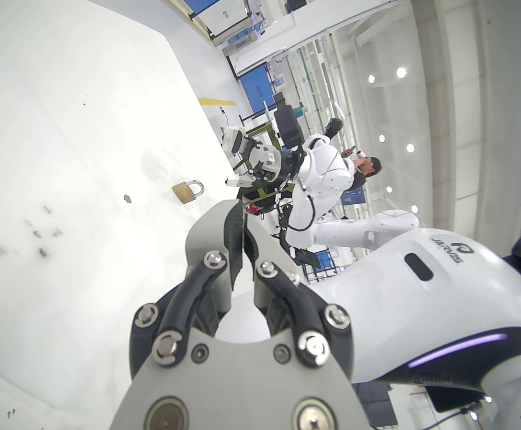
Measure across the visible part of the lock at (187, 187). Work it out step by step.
True span ≈ 4.2 cm
Endpoints: (185, 181), (193, 200)
Span in pixels = √((193 − 185)² + (200 − 181)²) = 21 px
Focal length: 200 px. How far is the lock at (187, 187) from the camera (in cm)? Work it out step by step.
Distance from the camera = focal length × true span ÷ span in pixels = 200 × 4.2 ÷ 21 = 40.0 cm
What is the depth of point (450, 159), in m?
3.557
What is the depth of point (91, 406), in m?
0.167
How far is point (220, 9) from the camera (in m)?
3.476
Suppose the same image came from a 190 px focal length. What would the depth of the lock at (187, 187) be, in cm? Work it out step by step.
Distance from the camera = focal length × true span ÷ span in pixels = 190 × 4.2 ÷ 21 = 38.0 cm
